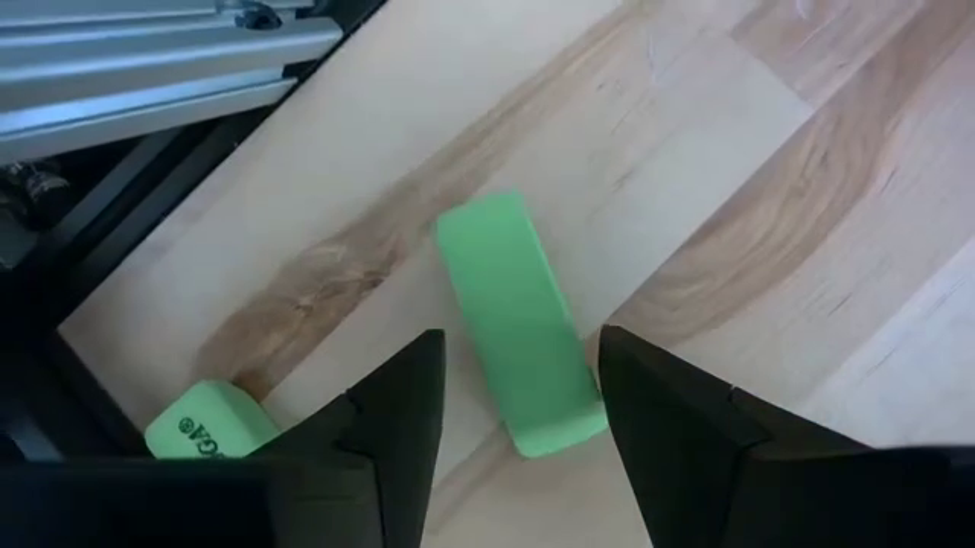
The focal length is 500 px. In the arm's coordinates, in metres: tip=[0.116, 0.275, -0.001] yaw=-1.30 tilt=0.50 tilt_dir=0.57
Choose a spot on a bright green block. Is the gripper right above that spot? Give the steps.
Bright green block: pixel (515, 323)
Where the gripper would land: (533, 355)
Offset right in the picture ≈ -0.003 m
Offset up in the picture ≈ 0.007 m
Picture right, in the arm's axes = (cos(yaw), sin(yaw)) = (cos(-1.30), sin(-1.30)) = (0.267, -0.964)
Picture up, in the arm's axes = (-sin(yaw), cos(yaw)) = (0.964, 0.267)
Move = offset right × picture right + offset up × picture up = -0.003 × (0.267, -0.964) + 0.007 × (0.964, 0.267) = (0.006, 0.005) m
New position = tip + move = (0.116, 0.275) + (0.006, 0.005) = (0.122, 0.280) m
Length of the move = √(0.006² + 0.005²) = 0.008 m
Lined up (within 0.02 m)? 0.008 < 0.02, so yes
